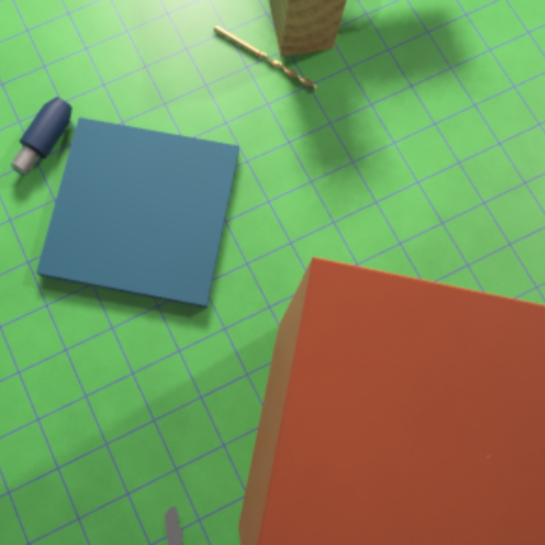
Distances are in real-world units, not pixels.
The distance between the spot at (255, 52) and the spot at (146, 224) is 11.5 cm.
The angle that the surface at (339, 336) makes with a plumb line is 90 degrees.
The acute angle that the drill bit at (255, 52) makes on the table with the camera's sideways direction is 33 degrees.
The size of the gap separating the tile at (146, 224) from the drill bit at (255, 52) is 5.2 cm.
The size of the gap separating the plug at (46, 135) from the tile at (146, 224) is 0.4 cm.
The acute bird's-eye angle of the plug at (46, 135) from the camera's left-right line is 62 degrees.
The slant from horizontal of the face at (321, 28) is 90 degrees.
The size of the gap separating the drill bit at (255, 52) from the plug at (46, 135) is 8.9 cm.
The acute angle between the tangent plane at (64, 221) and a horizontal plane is 0 degrees.
